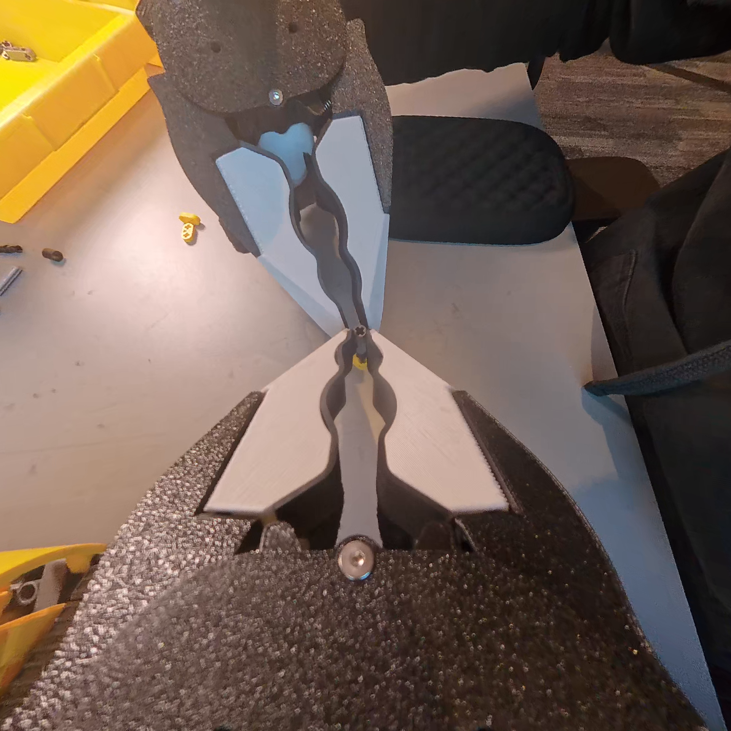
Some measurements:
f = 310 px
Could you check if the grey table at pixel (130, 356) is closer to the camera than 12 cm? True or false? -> false
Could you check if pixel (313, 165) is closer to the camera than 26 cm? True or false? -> true
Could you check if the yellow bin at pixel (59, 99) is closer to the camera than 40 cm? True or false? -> true
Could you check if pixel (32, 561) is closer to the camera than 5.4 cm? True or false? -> false
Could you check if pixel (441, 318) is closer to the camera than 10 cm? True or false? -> false
